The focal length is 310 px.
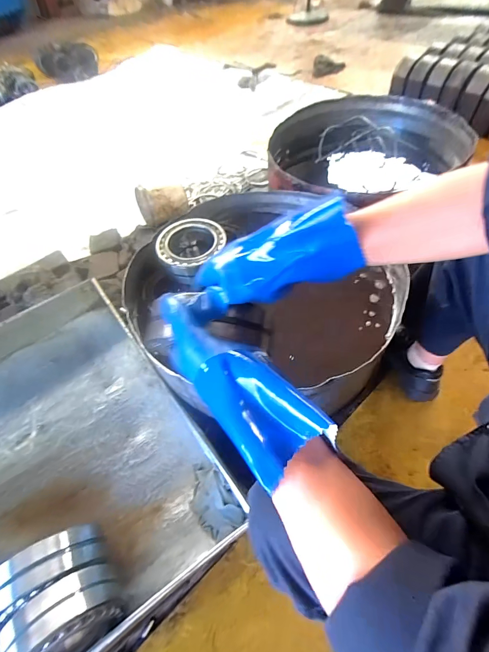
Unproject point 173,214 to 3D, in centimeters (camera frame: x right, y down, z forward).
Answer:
(-29.2, -45.7, 125.3)

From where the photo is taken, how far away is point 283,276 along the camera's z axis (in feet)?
1.02

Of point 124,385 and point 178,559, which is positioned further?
point 124,385

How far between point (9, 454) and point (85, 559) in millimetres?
366

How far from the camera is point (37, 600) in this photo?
16.86 inches

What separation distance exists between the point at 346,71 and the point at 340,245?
2.36m

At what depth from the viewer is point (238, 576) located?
0.64 meters

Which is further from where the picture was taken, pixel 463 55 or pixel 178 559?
pixel 463 55

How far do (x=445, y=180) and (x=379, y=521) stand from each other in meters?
0.31

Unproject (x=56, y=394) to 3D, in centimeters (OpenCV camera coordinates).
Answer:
(-47.4, 17.3, 76.9)

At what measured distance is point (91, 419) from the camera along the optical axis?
0.73 m

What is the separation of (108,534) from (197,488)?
0.19 m

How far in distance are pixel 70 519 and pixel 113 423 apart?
196 mm

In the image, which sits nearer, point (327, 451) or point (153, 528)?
point (327, 451)

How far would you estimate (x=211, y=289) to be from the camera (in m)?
0.32

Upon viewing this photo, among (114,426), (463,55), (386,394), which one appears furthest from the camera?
(463,55)

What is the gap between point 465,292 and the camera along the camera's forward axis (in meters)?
0.53

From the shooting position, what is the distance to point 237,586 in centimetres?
62.8

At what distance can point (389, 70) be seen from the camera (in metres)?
2.00

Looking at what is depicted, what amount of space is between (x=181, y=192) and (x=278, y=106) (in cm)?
115.6

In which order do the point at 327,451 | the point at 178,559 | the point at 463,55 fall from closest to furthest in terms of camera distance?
the point at 327,451
the point at 178,559
the point at 463,55

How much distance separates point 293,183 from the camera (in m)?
0.79

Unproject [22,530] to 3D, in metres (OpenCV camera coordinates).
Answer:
(-0.447, 0.412, 0.615)
